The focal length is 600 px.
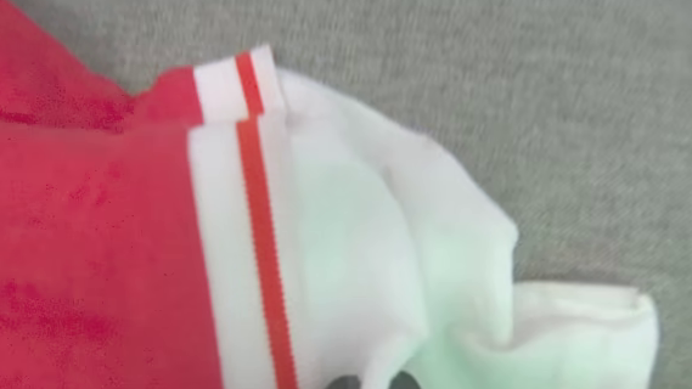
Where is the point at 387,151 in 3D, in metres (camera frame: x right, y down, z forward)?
(0.008, -0.008, 0.123)

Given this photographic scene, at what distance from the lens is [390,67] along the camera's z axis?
0.470ft

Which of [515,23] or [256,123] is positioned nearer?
[256,123]

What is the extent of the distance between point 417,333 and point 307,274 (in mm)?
22

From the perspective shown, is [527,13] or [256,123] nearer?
[256,123]

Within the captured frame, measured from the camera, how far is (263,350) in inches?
3.95

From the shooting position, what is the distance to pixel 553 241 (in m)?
0.128

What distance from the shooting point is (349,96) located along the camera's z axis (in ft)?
0.463

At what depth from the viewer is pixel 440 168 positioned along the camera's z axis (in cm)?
12.2

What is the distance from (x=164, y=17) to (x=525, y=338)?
0.110 m

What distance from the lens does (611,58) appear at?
0.142 m

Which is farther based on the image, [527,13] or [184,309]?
[527,13]

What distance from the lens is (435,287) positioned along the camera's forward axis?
4.40 inches

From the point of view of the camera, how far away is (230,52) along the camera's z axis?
14.7 centimetres

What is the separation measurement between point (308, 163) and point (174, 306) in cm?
3.4

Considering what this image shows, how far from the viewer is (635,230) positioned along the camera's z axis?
0.128 metres

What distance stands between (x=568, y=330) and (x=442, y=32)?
0.075m

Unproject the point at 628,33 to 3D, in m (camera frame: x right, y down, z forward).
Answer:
(0.065, -0.037, 0.144)

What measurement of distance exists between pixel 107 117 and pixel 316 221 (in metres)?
0.054

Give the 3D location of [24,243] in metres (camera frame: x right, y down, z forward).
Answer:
(-0.056, 0.009, 0.106)

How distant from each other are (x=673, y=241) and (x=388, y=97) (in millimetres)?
69
